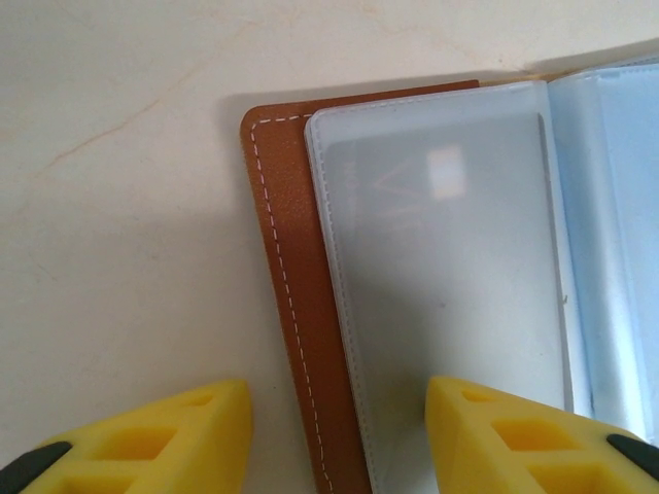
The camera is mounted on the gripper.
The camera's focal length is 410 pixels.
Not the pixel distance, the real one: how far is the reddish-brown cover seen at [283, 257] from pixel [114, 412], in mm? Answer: approx. 51 mm
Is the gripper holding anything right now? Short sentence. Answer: The gripper's fingers are apart and don't appear to be gripping anything.
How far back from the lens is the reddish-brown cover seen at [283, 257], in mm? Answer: approx. 87 mm
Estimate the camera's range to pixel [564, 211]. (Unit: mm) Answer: approx. 104 mm
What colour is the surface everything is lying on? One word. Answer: Beige
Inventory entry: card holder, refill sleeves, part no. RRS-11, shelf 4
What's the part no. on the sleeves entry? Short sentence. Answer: The part number is RRS-11.
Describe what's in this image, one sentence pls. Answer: An open brown stitched cover with clear plastic sleeves lies on a pale surface, with two yellow gripper fingers at the bottom of the view.
